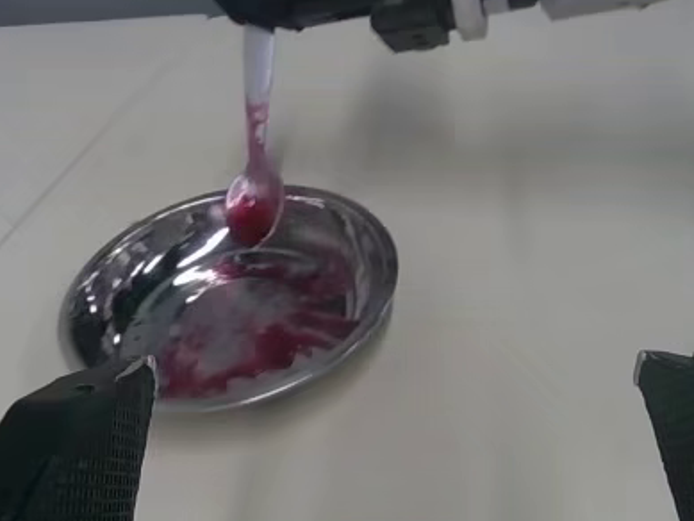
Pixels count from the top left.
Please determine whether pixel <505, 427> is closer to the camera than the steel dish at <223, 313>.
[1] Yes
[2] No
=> [1] Yes
